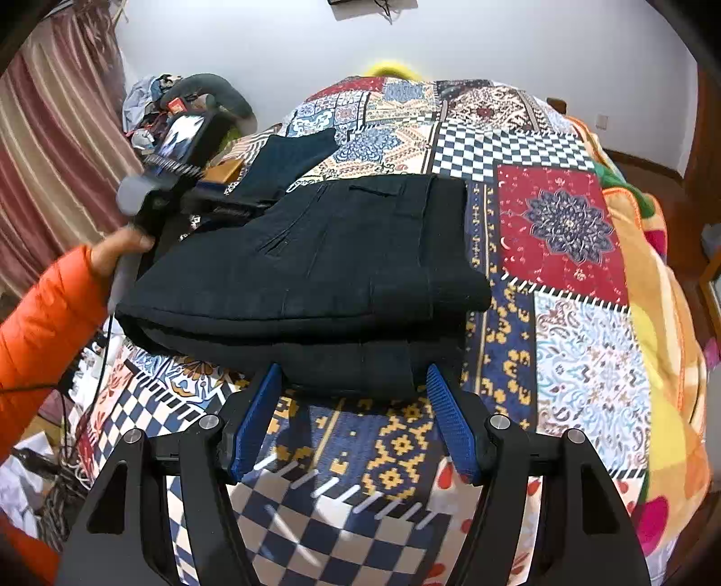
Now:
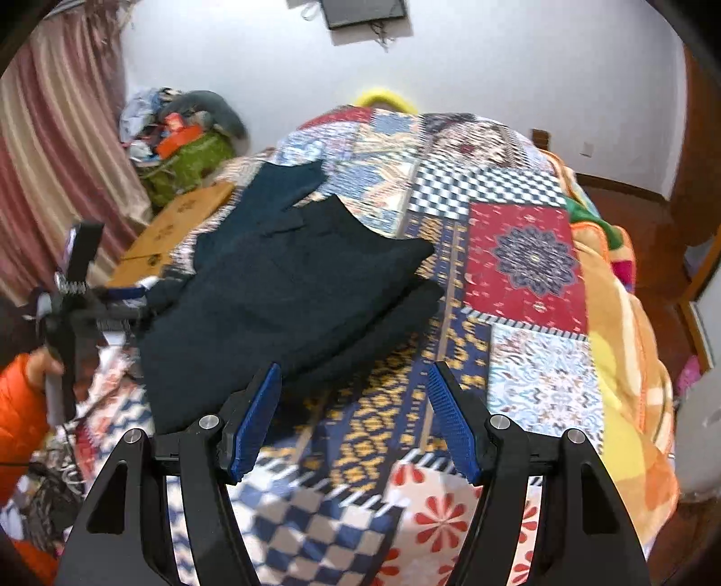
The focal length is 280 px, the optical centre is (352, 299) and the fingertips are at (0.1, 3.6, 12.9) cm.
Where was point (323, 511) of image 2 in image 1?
[353, 526]
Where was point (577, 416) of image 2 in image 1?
[625, 396]
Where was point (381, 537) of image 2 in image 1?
[423, 553]
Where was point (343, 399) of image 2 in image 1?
[376, 385]
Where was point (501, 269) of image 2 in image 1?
[536, 234]
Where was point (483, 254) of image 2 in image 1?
[515, 217]
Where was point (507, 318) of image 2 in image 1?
[548, 286]
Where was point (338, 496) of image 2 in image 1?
[371, 507]
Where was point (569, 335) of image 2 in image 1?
[612, 307]
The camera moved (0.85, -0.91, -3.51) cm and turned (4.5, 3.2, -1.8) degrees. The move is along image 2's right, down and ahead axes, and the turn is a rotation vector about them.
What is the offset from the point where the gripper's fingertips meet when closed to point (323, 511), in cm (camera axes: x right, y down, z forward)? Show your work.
Match in image 1: (353, 526)
Lens distortion: large, but it has little effect on this depth
Corrected for the turn = (353, 526) rotated by (-4.5, -3.2, 1.8) degrees = (329, 565)
Parallax in y = 565 − 511 = 54 px
Pixels from centre = 565 − 299 = 266 px
Depth = (focal length × move down − pixels from centre × move ahead) ÷ parallax = (280 × (-0.91) − 266 × (-3.51)) ÷ 54 = (-254.8 − (-933.66)) ÷ 54 = 678.86 ÷ 54 = 12.6 cm
Right of the camera ≈ -1.7 cm
Down from the camera ≈ 12.2 cm
Offset = (right, down, depth) − fingertips = (-1.7, 12.2, 12.6) − (0.1, 3.6, 12.9) = (-1.8, 8.6, -0.3) cm
Would the fingertips close on that exact spot? no
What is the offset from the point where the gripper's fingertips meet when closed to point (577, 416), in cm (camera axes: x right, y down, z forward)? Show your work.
Match in image 1: (625, 396)
Lens distortion: too large to triangulate
Depth ≈ 16.9 cm
Right of the camera ≈ 19.7 cm
Down from the camera ≈ 10.2 cm
Offset = (right, down, depth) − fingertips = (19.7, 10.2, 16.9) − (0.1, 3.6, 12.9) = (19.6, 6.6, 4.0) cm
Would the fingertips close on that exact spot? no
